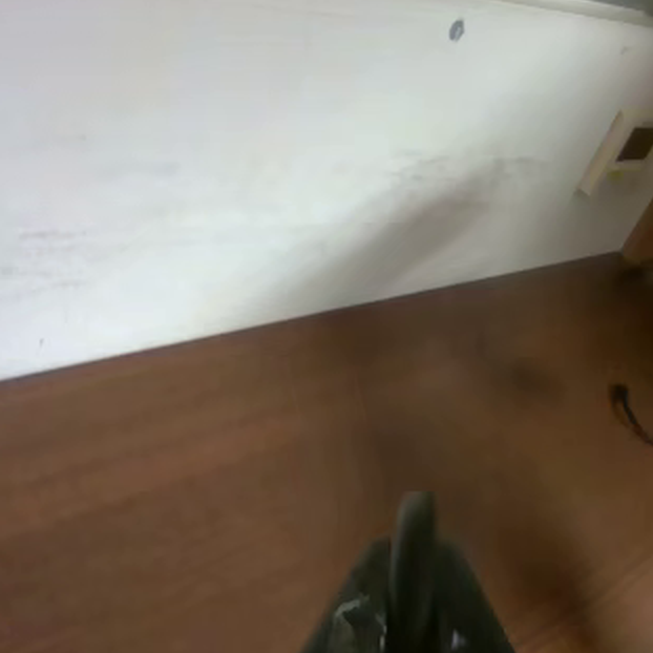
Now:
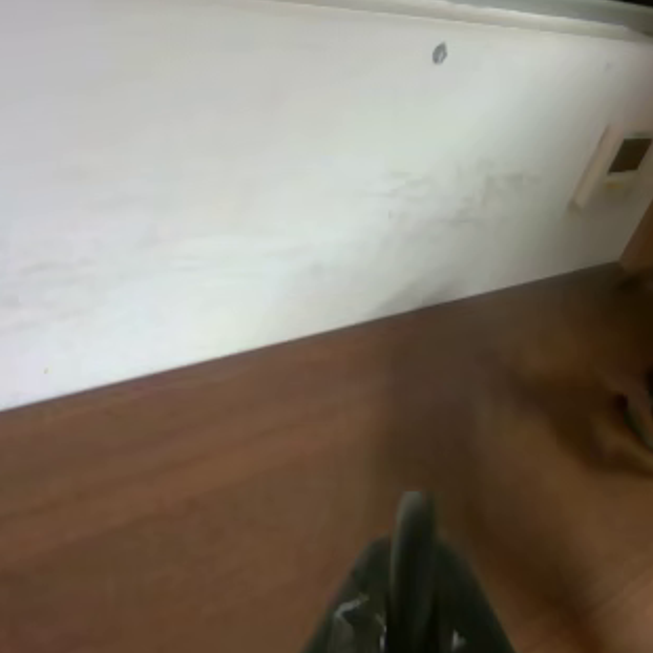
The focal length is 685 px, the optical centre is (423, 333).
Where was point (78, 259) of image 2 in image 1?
[79, 228]
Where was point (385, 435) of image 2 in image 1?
[385, 419]
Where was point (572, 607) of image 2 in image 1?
[570, 598]
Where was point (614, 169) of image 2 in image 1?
[622, 157]
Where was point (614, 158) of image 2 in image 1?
[623, 146]
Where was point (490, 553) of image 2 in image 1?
[489, 541]
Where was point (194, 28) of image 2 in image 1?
out of view
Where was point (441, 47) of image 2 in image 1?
[459, 23]
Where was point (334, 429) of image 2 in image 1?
[334, 411]
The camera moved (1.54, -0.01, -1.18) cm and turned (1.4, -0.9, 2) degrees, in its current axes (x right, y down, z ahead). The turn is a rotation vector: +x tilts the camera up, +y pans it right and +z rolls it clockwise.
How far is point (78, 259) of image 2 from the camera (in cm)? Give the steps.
Match in image 1: (79, 228)
Lens distortion: small
Corrected for the turn = (79, 228) rotated by (-1.4, 0.9, -2) degrees = (90, 258)
Shift in x = 90 - 78 = 12 px
Pixels from centre = 90 - 423 = -333 px
Depth = (focal length * move right - pixels from centre * move ahead) / shift = (685 * 1.54 - (-333) * (-1.18)) / 12 = (1054.9 - 392.94) / 12 = 661.96 / 12 = 55.2 cm
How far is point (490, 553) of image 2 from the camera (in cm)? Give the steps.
Match in image 1: (489, 541)
Lens distortion: small
Corrected for the turn = (489, 541) rotated by (-1.4, 0.9, -2) degrees = (508, 557)
Shift in x = 508 - 490 = 18 px
Pixels from centre = 508 - 423 = 85 px
Depth = (focal length * move right - pixels from centre * move ahead) / shift = (685 * 1.54 - 85 * (-1.18)) / 18 = (1054.9 - (-100.3)) / 18 = 1155.2 / 18 = 64.2 cm
